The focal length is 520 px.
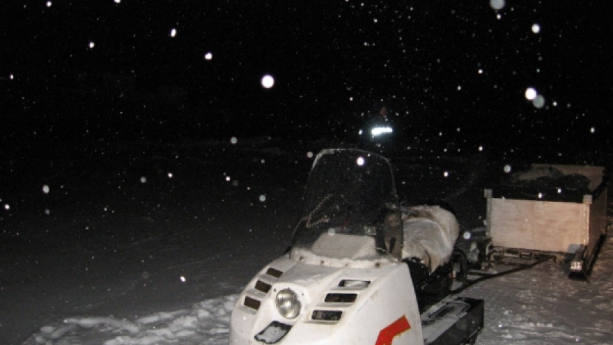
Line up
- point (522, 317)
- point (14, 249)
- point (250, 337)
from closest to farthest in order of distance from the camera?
point (250, 337) → point (522, 317) → point (14, 249)

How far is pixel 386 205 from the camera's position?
357 centimetres

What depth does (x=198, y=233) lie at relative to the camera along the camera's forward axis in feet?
28.0

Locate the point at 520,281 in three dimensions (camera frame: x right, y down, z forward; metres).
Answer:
(2.51, 1.28, 6.13)

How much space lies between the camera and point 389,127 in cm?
2397

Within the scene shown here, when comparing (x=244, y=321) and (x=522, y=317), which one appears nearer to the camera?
(x=244, y=321)

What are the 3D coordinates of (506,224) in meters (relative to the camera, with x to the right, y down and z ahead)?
(2.50, 0.65, 6.54)

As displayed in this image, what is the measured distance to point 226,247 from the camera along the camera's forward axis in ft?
25.5

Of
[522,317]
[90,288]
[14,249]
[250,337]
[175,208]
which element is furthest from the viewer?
[175,208]

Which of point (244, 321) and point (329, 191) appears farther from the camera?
point (329, 191)

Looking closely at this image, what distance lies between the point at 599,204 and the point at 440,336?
4393mm

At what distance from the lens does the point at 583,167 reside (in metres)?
7.67

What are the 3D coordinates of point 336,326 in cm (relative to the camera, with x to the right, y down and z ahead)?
(16, 80, 271)

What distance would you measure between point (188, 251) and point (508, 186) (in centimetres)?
444

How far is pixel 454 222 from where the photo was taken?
4.96 metres

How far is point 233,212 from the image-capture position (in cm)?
1029

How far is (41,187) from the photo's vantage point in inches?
488

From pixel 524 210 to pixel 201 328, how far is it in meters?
4.09

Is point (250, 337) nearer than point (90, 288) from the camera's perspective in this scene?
Yes

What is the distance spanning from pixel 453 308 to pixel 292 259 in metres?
1.65

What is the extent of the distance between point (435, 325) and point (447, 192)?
354 inches

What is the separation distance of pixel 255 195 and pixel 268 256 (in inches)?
194

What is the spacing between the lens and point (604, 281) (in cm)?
608
